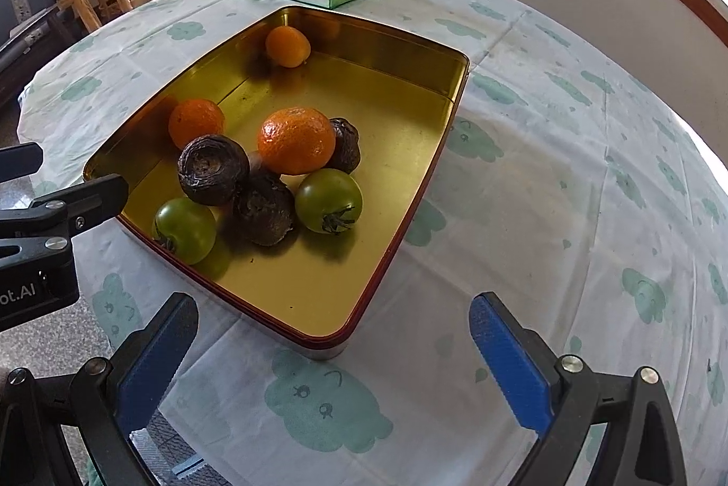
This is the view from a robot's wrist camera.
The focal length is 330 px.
To drag the dark wrinkled fruit near (214, 162) toward the centre of the photo, which way should it be pulled, left or right?
Right
In a horizontally flipped copy of this photo, is the green tomato near (329, 198) to the right or left of the dark wrinkled fruit near (214, 162)?
Left
If the cloud-print cloth near (573, 198) is the target, which direction of camera turn would correct the aim, left or right?
Right
